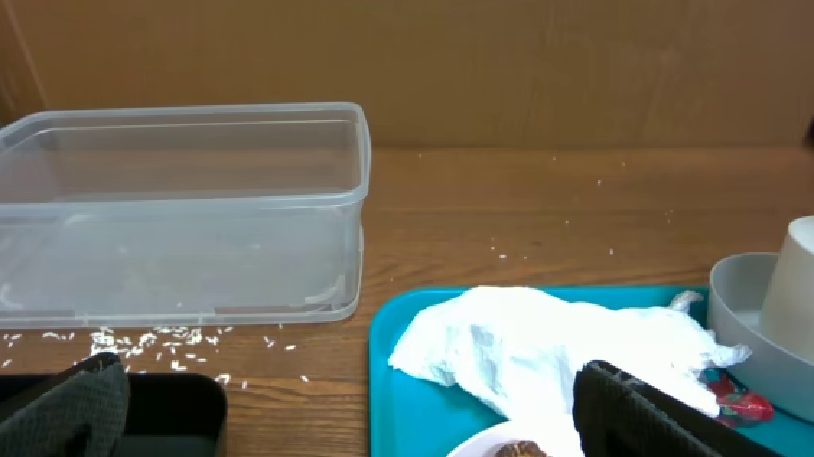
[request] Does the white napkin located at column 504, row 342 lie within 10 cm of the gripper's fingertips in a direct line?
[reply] no
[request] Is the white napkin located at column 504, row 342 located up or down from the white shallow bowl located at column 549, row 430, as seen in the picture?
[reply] up
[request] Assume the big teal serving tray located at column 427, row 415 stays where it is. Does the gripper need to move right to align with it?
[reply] yes
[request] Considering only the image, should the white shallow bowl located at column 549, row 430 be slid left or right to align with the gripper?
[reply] left
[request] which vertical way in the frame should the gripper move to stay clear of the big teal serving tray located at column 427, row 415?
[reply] up
